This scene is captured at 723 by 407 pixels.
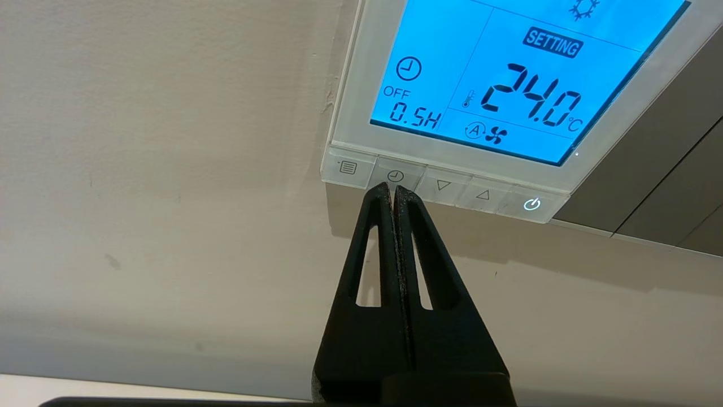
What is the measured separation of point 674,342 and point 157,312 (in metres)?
0.324

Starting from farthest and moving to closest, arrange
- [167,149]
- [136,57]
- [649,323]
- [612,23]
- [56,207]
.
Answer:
[649,323] > [56,207] > [167,149] > [136,57] > [612,23]

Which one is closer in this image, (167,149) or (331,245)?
(167,149)

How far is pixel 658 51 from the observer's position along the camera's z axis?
0.310ft

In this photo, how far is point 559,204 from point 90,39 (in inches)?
6.31

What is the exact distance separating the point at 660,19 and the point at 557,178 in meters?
0.050

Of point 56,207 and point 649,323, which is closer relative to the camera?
point 56,207

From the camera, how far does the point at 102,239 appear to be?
0.168 meters

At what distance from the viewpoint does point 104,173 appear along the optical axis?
0.142m

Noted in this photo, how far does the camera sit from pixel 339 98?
0.104m

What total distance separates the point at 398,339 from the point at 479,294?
13.7 centimetres

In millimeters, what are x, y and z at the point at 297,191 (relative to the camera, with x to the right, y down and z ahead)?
(-26, -7, 148)

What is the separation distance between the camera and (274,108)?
123 mm

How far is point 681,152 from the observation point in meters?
0.119

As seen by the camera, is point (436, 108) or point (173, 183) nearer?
point (436, 108)

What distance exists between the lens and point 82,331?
0.227m

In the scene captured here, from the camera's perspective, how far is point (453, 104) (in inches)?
4.13

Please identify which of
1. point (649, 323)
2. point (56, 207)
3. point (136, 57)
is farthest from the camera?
point (649, 323)

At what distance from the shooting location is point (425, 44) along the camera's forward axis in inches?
3.67

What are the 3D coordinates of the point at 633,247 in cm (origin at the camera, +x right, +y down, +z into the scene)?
(12.8, 1.9, 17.2)

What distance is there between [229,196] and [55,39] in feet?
0.236

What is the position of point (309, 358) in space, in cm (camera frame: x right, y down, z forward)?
(-3.6, 10.3, 25.2)

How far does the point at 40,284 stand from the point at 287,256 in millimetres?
136
